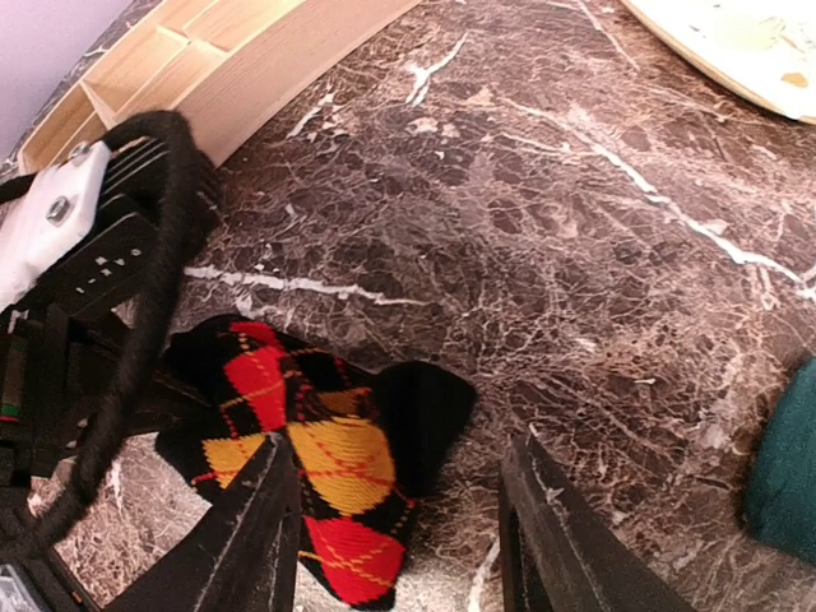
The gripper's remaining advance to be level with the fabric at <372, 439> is 3.6 cm.
